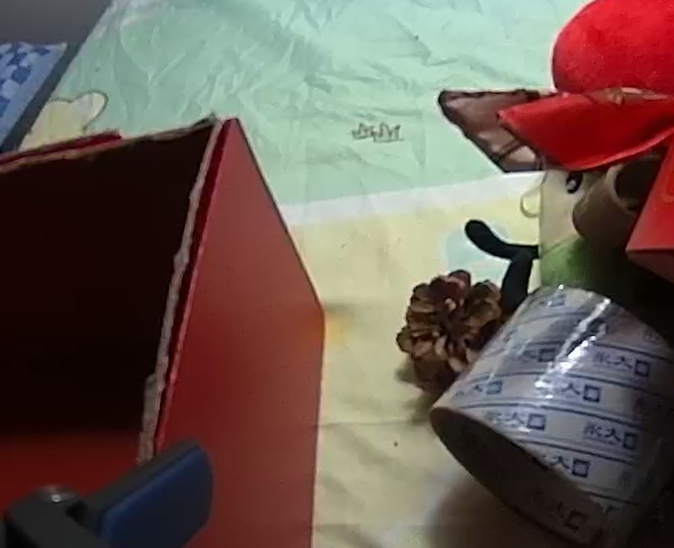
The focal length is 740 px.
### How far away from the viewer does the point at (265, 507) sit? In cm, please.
I'd estimate 24.7 cm.

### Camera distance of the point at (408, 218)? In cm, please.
Roughly 38.3 cm from the viewpoint.

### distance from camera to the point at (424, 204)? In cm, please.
38.5 cm or so.

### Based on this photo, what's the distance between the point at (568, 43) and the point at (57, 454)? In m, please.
0.304 m or so.

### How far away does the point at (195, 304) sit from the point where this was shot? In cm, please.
Its depth is about 21.5 cm.

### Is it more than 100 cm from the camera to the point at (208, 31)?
no

